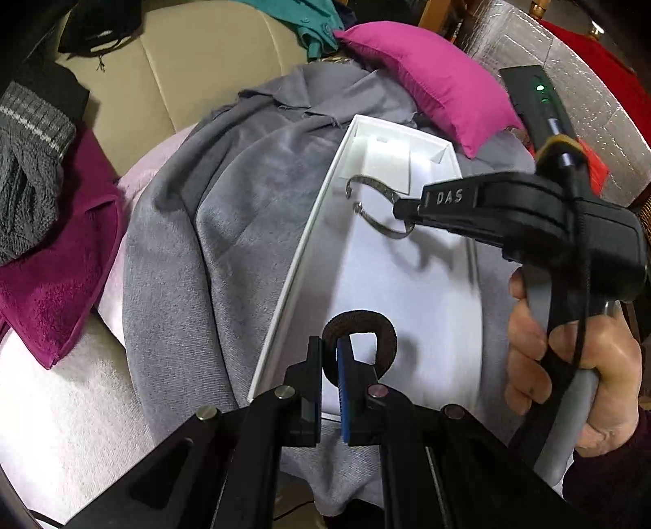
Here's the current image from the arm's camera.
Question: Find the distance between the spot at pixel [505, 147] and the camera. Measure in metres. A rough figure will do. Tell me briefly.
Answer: Roughly 0.42 m from the viewpoint.

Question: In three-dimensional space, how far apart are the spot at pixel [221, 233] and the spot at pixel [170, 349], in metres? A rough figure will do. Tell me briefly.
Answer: About 0.10 m apart.

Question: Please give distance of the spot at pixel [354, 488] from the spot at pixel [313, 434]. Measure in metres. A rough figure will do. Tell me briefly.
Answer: Estimated: 0.14 m.

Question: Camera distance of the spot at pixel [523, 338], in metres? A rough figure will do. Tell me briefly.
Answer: Roughly 0.09 m.

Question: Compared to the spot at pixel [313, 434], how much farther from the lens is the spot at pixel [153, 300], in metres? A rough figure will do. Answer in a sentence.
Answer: My estimate is 0.09 m.

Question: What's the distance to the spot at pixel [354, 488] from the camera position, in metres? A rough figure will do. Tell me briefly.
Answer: Depth: 0.14 m.

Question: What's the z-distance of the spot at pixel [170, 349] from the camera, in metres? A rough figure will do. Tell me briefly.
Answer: Looks like 0.15 m.

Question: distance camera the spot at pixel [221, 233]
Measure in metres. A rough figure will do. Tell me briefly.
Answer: Roughly 0.19 m.

